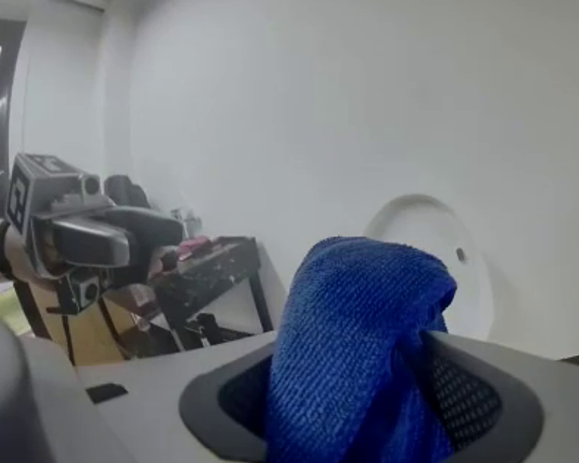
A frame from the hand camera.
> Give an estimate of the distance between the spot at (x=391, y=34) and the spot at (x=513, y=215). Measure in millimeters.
882 mm.
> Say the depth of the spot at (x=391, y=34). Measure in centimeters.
60.6 cm.
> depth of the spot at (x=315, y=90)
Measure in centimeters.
80.3 cm.
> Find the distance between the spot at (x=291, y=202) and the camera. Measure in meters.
0.969 m.
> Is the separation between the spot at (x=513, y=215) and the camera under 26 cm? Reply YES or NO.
NO.
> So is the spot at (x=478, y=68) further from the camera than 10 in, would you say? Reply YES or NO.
YES.
